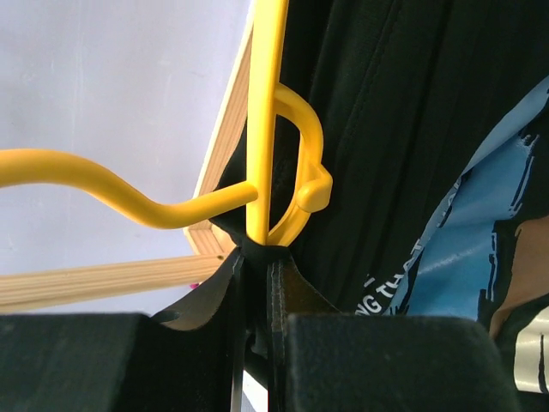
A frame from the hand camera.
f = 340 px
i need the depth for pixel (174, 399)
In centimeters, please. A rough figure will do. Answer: Close to 4 cm.
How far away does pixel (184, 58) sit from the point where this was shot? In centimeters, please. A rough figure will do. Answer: About 54 cm from the camera.
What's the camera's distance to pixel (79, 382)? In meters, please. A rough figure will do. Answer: The depth is 0.03 m.
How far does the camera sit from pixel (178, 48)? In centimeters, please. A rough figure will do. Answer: Looks like 53 cm.
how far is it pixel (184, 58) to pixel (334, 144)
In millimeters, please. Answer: It's about 504 mm.
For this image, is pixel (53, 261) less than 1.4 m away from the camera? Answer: Yes.
